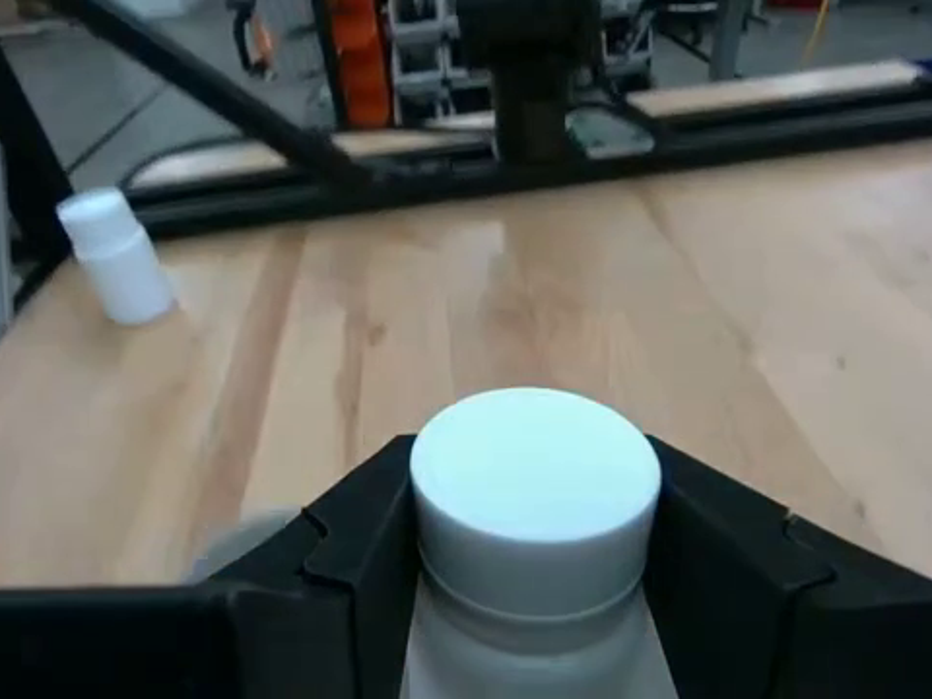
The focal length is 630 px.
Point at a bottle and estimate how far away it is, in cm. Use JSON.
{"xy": [113, 249], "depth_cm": 35.2}
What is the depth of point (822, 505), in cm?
22.9
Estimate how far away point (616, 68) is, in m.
1.911
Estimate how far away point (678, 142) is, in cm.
45.8
